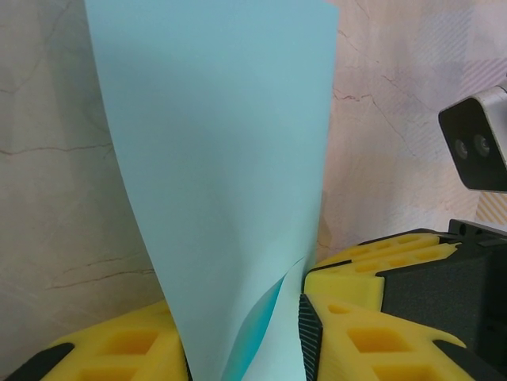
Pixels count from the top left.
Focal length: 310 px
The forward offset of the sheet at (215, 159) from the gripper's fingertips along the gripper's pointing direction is 21 mm.
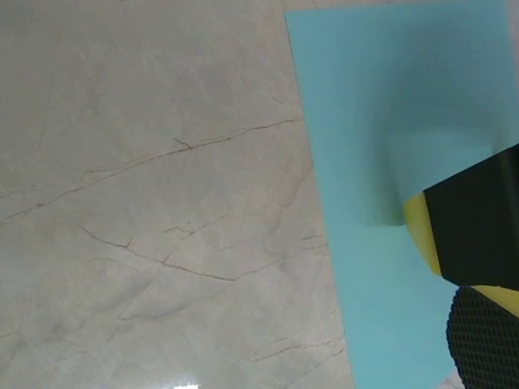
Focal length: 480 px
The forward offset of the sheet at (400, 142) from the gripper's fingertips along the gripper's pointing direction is 140 mm.
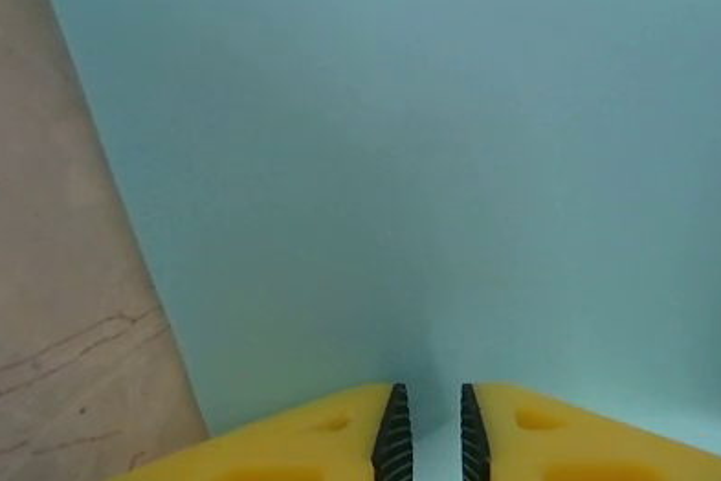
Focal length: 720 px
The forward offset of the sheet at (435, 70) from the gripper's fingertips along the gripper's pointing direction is 16 mm.
